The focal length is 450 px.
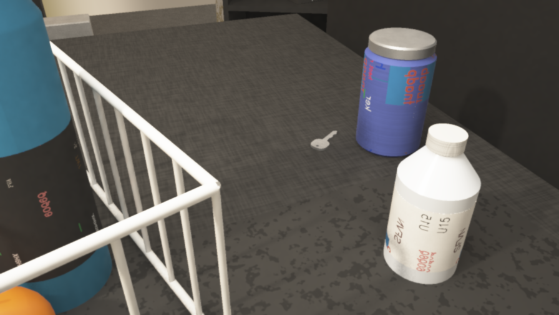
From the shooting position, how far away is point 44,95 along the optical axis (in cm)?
30.3

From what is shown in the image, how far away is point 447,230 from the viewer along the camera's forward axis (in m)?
0.372

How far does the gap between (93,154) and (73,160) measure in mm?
262

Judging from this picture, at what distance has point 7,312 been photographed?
304 mm

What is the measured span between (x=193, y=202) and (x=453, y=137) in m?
0.217

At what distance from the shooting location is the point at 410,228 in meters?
0.383

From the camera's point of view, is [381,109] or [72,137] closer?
[72,137]

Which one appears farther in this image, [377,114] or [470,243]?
[377,114]

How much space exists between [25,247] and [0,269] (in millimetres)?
40

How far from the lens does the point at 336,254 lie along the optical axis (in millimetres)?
436

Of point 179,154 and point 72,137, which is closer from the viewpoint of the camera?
point 179,154

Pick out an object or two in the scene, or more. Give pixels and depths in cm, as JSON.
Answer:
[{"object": "key", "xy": [323, 142], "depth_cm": 60.7}, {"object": "bottle", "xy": [432, 207], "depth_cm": 36.1}, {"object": "jar", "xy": [395, 90], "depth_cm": 52.6}]

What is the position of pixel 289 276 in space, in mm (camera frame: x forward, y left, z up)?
(413, -9, -109)

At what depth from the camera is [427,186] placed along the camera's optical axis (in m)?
0.359

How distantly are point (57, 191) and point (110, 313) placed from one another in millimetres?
118

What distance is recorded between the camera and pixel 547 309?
383 mm

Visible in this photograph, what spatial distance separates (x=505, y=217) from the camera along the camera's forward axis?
1.580ft

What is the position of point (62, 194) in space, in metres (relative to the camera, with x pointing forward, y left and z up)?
(0.336, 0.161, -0.027)
